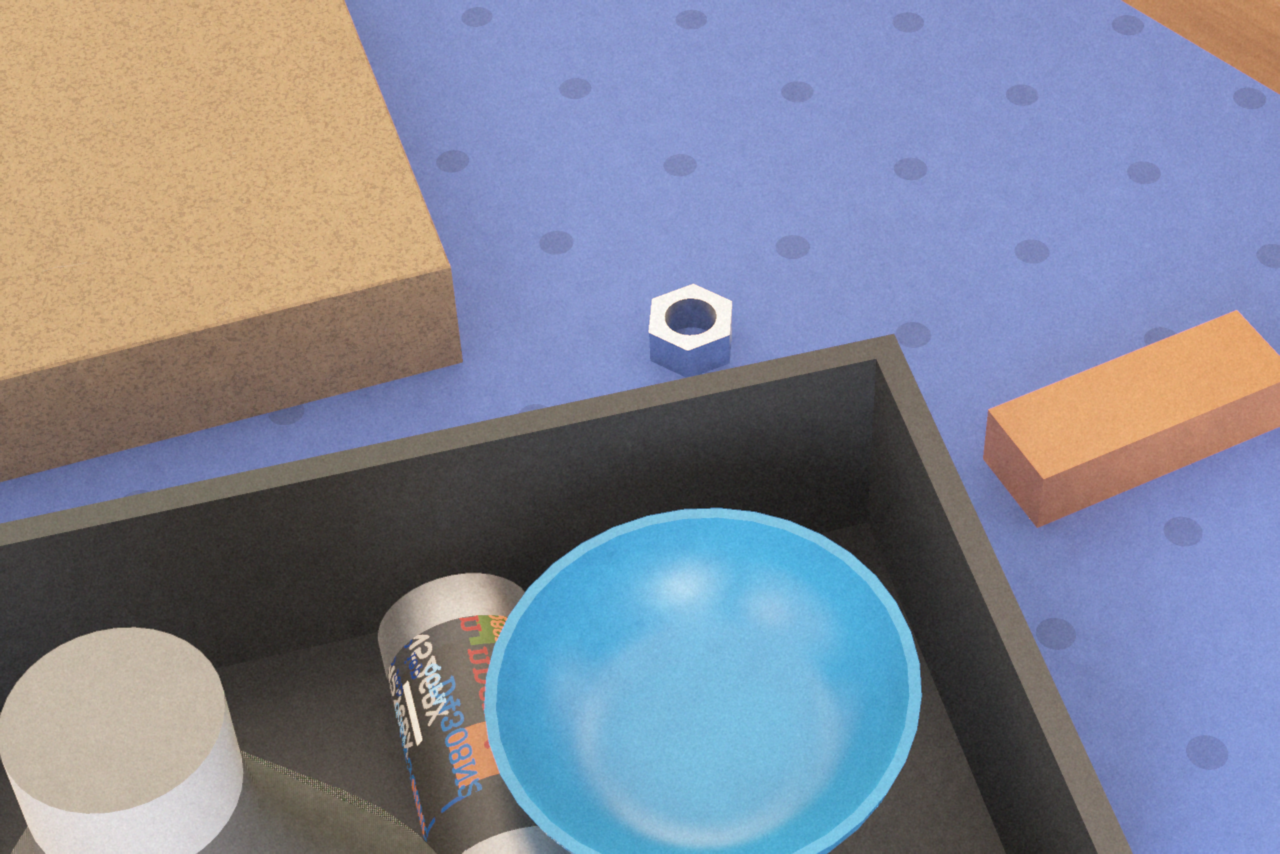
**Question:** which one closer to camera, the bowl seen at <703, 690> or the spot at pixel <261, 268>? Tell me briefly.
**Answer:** The bowl seen at <703, 690>, I think.

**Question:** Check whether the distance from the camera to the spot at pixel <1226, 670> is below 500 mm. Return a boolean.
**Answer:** False

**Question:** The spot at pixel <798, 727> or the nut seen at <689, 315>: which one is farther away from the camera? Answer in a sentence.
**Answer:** The nut seen at <689, 315> is the more distant one.

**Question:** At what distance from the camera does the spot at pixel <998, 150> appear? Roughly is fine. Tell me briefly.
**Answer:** 857 mm.

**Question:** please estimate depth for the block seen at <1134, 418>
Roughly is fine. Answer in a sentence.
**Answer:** It's 741 mm away.

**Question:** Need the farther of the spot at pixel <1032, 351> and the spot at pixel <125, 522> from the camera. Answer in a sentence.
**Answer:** That would be the spot at pixel <1032, 351>.

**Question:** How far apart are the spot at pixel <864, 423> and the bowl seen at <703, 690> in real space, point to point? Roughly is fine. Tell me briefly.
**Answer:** About 100 mm.

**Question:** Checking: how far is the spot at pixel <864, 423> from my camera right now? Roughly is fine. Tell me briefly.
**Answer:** About 709 mm.

